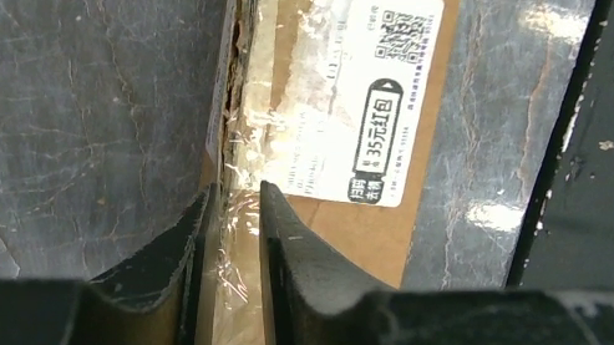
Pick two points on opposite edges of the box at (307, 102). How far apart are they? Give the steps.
True size ≈ 7.6 cm
Opposite edges: (223, 91), (435, 120)
Apparent size = sqrt((435 - 223)^2 + (120 - 91)^2) = 214 px
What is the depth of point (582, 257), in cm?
28.0
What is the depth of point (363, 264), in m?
0.18
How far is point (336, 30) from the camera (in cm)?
16.1
